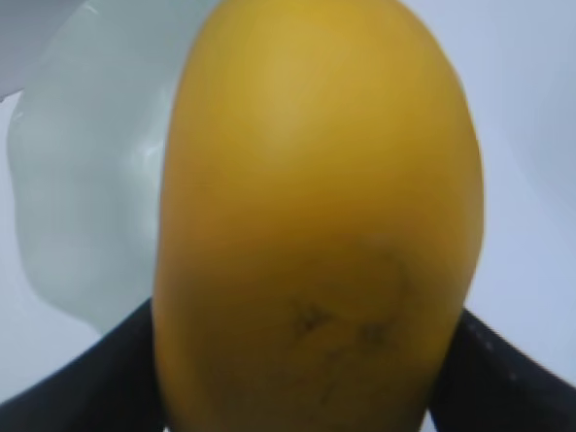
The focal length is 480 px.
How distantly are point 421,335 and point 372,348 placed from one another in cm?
1.0

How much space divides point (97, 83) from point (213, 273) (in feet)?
0.680

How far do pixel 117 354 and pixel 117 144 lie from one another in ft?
0.623

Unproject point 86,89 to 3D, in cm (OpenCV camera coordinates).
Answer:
(-10.1, -6.4, 24.0)

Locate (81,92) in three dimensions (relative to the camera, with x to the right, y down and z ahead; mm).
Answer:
(-103, -62, 239)

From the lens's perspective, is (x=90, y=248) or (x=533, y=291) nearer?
(x=90, y=248)

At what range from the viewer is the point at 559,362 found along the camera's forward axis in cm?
25.1

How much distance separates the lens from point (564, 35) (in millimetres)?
283

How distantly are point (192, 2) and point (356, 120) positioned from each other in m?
0.220

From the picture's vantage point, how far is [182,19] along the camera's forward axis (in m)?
0.255

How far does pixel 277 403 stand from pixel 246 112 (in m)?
0.047

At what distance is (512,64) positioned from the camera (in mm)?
281

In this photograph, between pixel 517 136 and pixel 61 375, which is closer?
pixel 61 375

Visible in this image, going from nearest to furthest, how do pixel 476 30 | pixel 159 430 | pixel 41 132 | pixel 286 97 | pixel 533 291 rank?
pixel 286 97 < pixel 159 430 < pixel 41 132 < pixel 533 291 < pixel 476 30

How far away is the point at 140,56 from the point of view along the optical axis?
0.829ft

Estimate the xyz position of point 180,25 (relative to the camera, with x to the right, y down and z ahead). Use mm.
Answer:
(-58, -103, 256)

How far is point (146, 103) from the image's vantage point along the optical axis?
0.874ft

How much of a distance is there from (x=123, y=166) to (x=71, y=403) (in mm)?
203

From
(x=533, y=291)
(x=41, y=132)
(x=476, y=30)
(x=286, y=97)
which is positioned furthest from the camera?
(x=476, y=30)

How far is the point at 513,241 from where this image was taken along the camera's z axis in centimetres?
26.3

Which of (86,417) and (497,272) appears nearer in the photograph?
(86,417)

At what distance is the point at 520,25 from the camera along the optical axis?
28.5 cm

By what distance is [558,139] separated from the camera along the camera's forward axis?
0.893ft
